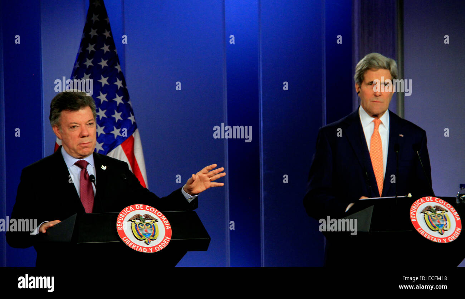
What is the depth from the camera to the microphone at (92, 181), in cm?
460.2
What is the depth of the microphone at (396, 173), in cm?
483.2
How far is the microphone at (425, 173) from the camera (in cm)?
519.9
